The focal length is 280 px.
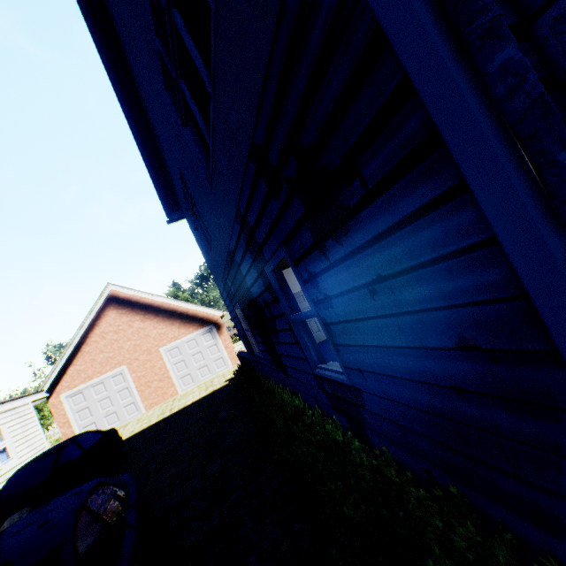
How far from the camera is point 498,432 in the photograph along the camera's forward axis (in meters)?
1.42

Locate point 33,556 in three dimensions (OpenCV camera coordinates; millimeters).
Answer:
(-1998, 2189, 2264)

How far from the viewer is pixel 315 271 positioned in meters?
2.55

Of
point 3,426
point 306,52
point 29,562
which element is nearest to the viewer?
point 306,52

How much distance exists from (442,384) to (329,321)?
120cm

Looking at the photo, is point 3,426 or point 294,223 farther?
point 3,426

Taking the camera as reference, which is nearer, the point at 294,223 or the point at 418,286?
the point at 418,286

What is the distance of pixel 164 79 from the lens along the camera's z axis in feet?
15.5

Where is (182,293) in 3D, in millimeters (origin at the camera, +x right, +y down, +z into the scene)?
(-14919, 1512, 42062)

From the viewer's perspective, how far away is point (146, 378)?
16.9 m

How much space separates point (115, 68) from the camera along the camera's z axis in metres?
7.78

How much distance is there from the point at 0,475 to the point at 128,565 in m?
13.0

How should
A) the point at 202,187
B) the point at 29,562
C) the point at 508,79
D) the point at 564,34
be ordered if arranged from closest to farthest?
the point at 508,79, the point at 564,34, the point at 29,562, the point at 202,187

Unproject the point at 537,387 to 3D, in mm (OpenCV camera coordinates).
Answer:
(1029, 424, 1146)

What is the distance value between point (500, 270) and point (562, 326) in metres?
0.26

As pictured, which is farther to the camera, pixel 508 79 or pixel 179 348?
pixel 179 348

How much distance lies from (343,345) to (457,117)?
2.03 metres

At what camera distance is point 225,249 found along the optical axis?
20.0ft

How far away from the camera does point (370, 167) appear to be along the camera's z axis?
1.46 m

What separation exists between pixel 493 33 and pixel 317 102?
0.91m

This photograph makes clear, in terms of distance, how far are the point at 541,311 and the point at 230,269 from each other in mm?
5925

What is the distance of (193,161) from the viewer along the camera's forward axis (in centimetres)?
532

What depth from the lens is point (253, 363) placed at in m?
10.4
